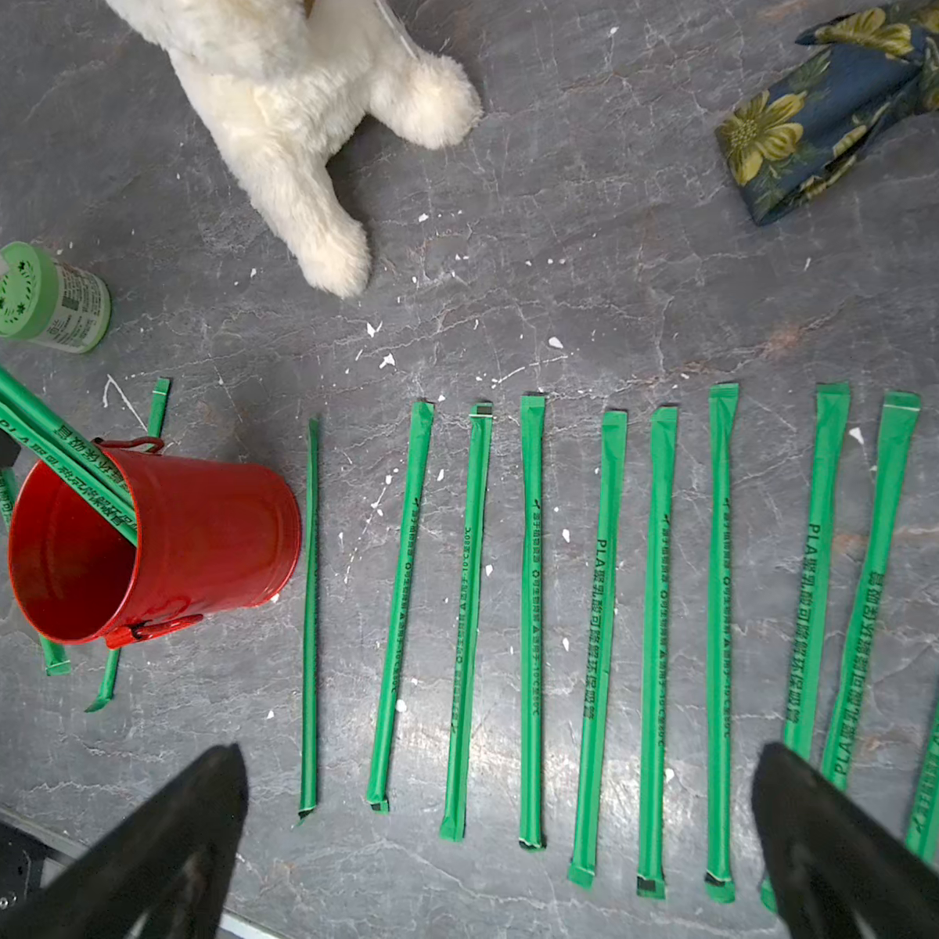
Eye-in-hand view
Q1. What left-right and up-down translation of the end effector aligns it with the dark floral cloth at (907, 56), leaving depth alone?
(a) 0.174 metres left, 0.137 metres down
(b) 0.174 metres left, 0.137 metres up
(c) 0.174 metres right, 0.137 metres up
(d) 0.174 metres right, 0.137 metres down
A1. c

Q2. how much further does the gripper need to advance to be level with the dark floral cloth at (907, 56)
(a) 0.222 metres
(b) 0.457 metres
A2. a

